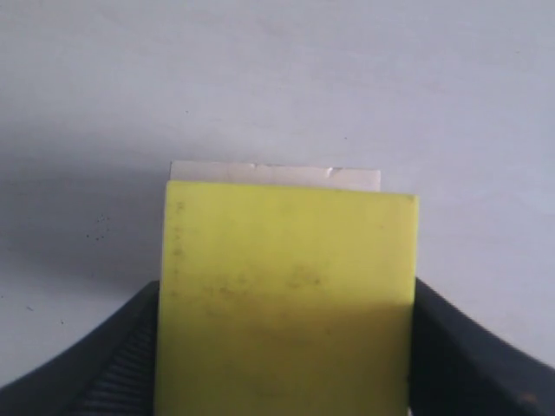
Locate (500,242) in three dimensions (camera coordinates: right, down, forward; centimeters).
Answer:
(12.3, 2.8, 23.7)

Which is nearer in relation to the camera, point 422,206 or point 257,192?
point 257,192

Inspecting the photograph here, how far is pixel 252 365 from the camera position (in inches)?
3.96

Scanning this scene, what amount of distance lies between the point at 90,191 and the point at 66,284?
0.179 ft

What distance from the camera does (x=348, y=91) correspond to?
23.9 centimetres

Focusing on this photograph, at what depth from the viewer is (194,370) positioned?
9.1cm

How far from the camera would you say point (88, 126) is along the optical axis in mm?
243

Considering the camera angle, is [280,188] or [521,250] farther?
[521,250]

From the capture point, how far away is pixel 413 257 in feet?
0.339

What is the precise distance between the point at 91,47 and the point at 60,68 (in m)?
0.021

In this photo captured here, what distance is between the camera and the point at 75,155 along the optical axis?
24.4 cm

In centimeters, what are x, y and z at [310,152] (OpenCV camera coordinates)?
(1.9, -2.2, 24.0)

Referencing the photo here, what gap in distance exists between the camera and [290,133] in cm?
24.0

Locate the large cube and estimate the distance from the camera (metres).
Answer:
(273, 176), 0.161 metres

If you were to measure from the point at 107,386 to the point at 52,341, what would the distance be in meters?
0.209

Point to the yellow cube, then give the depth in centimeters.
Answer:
(286, 295), 10.2 centimeters

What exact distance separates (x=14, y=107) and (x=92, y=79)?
4.7cm

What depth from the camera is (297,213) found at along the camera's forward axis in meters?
0.104

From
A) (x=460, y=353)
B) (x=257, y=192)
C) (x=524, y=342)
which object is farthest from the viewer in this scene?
(x=524, y=342)
